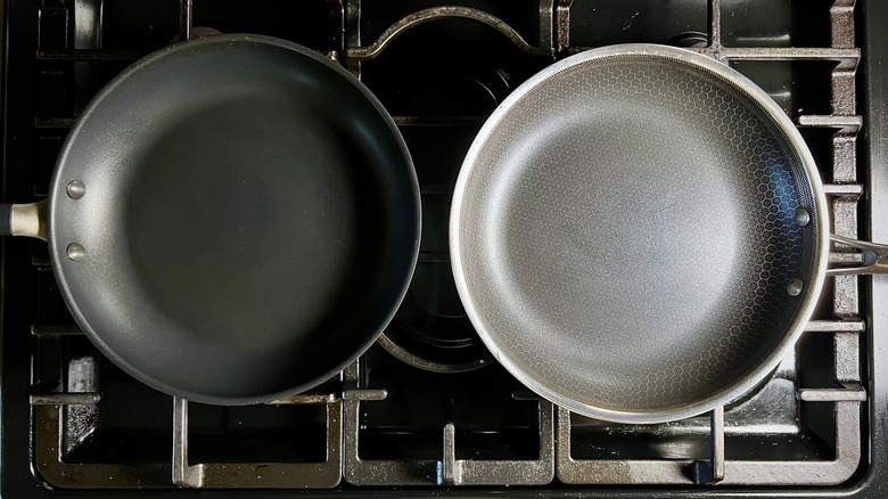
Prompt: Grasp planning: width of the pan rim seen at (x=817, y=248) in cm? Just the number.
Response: 30.0

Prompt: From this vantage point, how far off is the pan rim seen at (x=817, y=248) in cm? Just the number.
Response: 80.4

